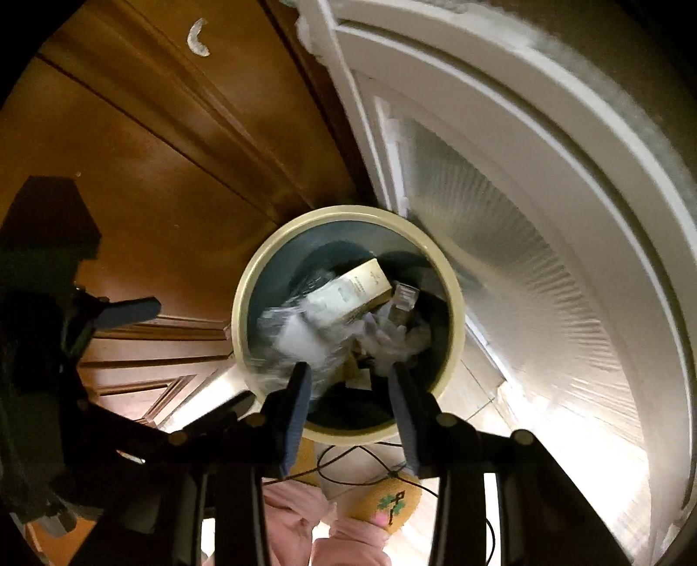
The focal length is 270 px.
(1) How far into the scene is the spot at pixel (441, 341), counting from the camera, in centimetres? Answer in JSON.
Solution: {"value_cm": 27.4}
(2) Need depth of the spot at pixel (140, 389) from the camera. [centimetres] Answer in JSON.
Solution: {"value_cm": 31.7}
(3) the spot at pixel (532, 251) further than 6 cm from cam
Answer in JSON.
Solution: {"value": true}
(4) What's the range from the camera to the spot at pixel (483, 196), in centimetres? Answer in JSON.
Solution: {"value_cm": 10.7}
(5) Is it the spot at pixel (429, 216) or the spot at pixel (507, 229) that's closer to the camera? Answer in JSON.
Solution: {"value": "spot at pixel (507, 229)"}
